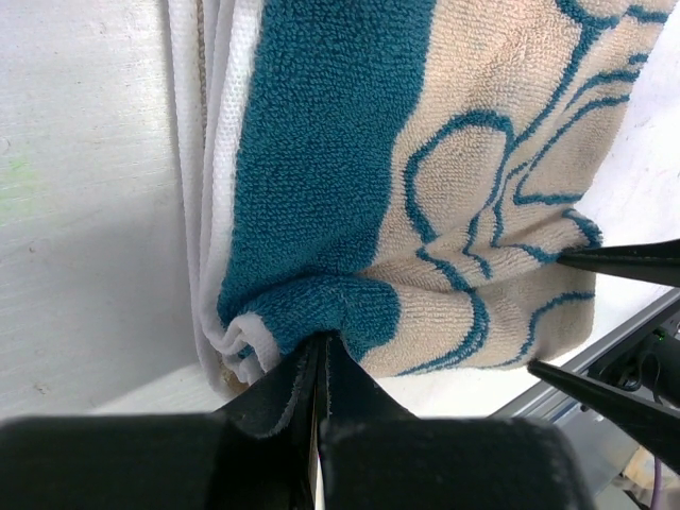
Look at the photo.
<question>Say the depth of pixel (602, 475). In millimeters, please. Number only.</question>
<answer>751</answer>
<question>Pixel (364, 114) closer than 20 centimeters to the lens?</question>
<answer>Yes.</answer>
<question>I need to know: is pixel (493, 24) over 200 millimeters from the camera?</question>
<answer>No.</answer>
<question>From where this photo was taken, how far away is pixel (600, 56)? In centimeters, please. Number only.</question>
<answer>14.7</answer>
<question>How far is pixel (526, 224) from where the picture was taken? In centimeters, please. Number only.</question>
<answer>17.2</answer>
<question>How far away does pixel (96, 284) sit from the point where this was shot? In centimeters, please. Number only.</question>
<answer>11.0</answer>
